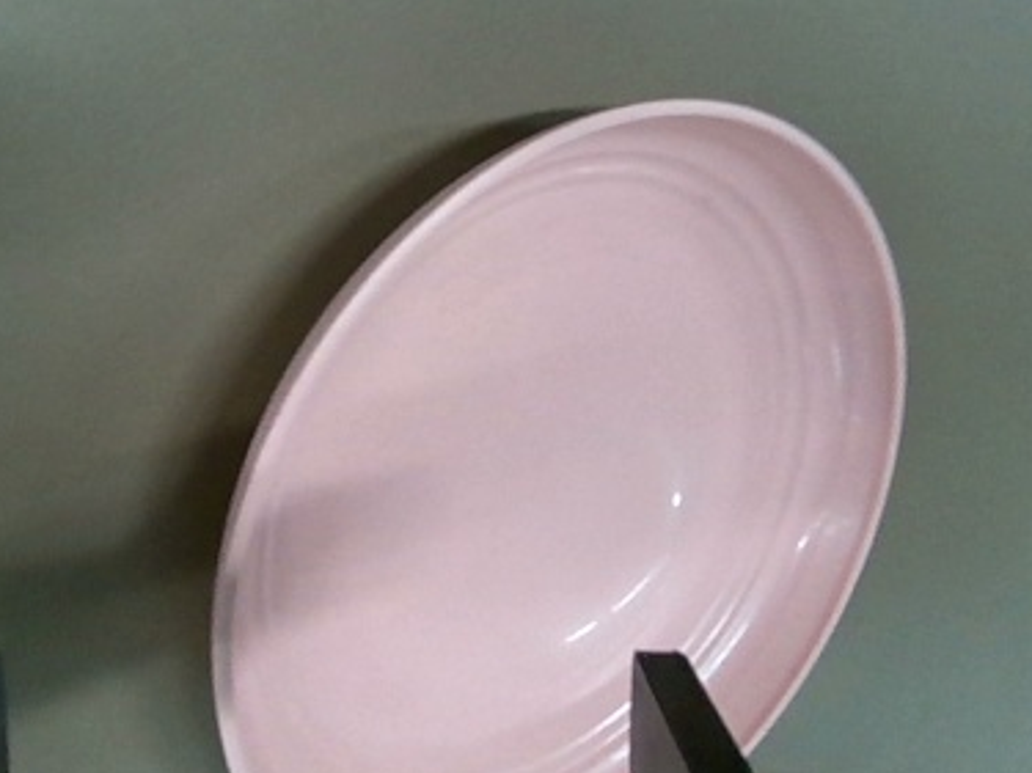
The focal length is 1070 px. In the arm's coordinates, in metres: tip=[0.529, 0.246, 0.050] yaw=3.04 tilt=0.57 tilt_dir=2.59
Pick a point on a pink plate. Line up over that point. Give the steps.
Pink plate: pixel (573, 493)
Where the gripper would land: (246, 579)
Error right in the image ≈ 0.094 m
Error up in the image ≈ -0.024 m (measured parallel to the ground, though from here the point appears above the landing spot)
Image right, in the arm's axes = (cos(yaw), sin(yaw)) = (cos(3.04), sin(3.04)) = (-0.995, 0.101)
Image up, in the arm's axes = (-sin(yaw), cos(yaw)) = (-0.101, -0.995)
Move = error right · image right + error up · image up = 0.094 · (-0.995, 0.101) + (-0.024) · (-0.101, -0.995) = (-0.091, 0.033) m
New position = tip + move = (0.529, 0.246) + (-0.091, 0.033) = (0.438, 0.279) m
Length of the move = √((-0.091)² + 0.033²) = 0.097 m
Lined up before moving (within 0.02 m)? 0.097 ≥ 0.02, so no
